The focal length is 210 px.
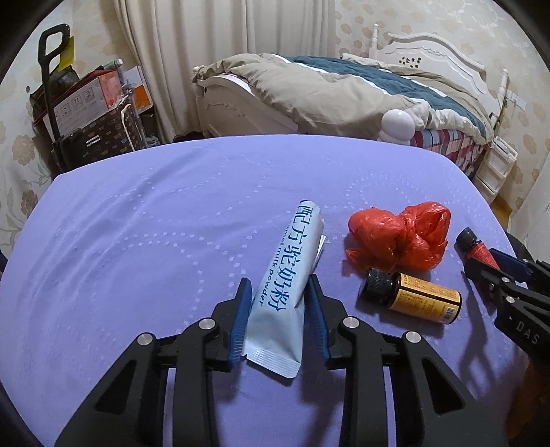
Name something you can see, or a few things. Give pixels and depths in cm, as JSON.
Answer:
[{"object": "pale blue milk powder sachet", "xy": [292, 268], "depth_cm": 10.3}, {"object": "yellow label", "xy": [413, 299], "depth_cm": 9.8}, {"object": "crumpled red plastic bag", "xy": [402, 237], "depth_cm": 11.6}, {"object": "purple table", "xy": [138, 224], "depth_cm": 16.3}]

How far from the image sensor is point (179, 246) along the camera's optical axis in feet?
0.489

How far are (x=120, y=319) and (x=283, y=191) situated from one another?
0.560ft

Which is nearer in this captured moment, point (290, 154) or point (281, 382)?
point (281, 382)

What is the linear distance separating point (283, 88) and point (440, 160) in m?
0.371

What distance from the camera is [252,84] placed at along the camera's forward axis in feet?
1.755

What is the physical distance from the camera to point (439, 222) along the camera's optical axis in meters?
0.105

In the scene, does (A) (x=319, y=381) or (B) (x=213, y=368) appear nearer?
(B) (x=213, y=368)

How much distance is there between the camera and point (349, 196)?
0.182m

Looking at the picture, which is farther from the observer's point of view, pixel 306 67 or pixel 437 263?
pixel 306 67

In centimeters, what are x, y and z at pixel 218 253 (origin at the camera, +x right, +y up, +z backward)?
(-4.2, -1.6, -14.6)

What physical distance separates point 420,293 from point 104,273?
9.02 inches

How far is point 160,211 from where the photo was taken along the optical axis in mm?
174

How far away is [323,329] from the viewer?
76 millimetres

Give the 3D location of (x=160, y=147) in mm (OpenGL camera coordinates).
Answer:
(-175, 125, -262)

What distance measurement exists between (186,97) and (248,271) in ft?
5.918

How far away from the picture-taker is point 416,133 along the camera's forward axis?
368mm

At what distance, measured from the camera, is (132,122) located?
2.571ft
